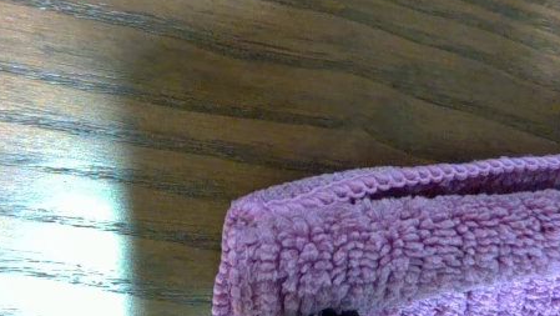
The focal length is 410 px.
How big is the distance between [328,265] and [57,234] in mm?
57

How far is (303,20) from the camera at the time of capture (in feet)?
0.27

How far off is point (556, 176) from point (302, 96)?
63 mm

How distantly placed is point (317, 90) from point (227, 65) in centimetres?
1.9

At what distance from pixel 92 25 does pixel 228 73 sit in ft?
0.09

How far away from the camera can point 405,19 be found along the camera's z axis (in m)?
0.08

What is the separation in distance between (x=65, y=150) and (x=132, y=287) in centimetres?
3.3

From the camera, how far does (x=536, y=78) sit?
0.293ft

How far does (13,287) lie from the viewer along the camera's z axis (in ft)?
0.29

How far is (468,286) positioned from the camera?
7.6 centimetres

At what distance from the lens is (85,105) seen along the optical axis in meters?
0.08

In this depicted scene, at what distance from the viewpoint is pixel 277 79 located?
0.08 m

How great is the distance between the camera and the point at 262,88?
84 mm

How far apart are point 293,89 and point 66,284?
0.06 m

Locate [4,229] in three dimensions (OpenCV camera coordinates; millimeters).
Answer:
(-56, 14, 86)

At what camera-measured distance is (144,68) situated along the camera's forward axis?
81mm

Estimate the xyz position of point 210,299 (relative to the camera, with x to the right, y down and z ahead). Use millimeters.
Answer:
(-16, 33, 95)

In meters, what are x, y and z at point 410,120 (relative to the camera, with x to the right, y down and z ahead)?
(0.029, -0.008, 0.089)
